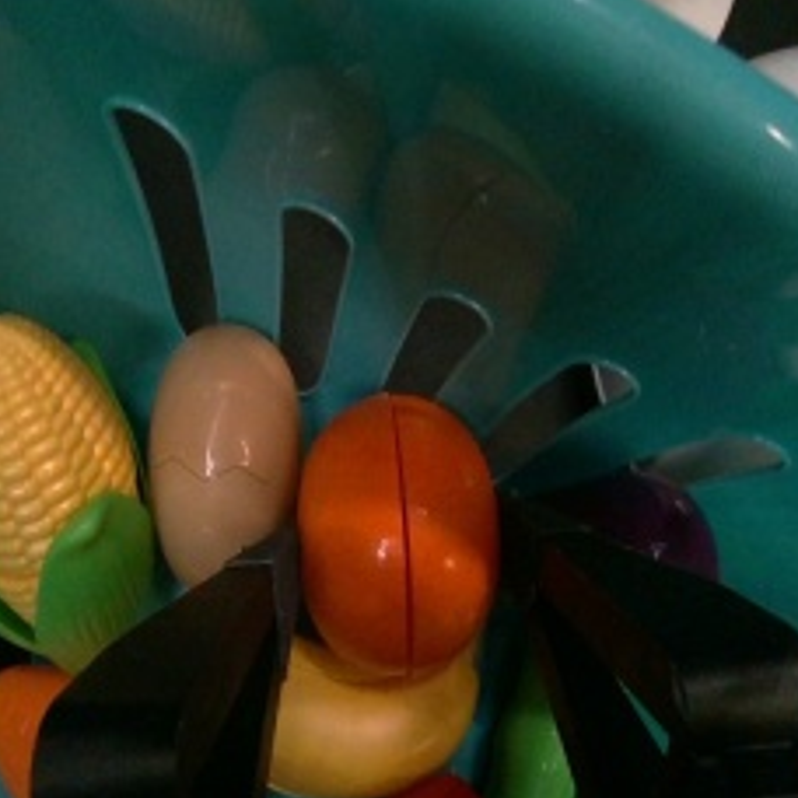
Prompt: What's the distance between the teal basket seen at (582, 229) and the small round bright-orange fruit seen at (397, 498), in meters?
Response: 0.062 meters

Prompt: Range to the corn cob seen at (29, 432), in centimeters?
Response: 10.9 centimeters

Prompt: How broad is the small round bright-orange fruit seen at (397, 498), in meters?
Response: 0.047 meters

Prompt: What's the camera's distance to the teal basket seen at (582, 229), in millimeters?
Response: 82 millimeters

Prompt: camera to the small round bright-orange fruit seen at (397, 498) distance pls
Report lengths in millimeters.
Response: 127 millimeters

